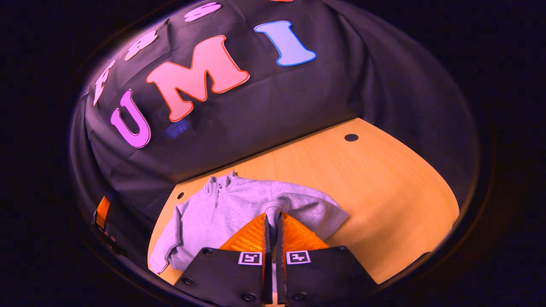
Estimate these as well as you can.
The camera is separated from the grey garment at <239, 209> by 35.7 cm.
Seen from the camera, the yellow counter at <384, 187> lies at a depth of 24.1 cm.
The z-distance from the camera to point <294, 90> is 44.8 cm.
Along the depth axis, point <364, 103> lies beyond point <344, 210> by 23.0 cm.
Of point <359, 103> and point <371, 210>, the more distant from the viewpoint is point <359, 103>.
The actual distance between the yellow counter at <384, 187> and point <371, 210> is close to 7.9 cm.
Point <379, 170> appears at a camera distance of 28.7 cm.
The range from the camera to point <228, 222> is 32.2 cm.
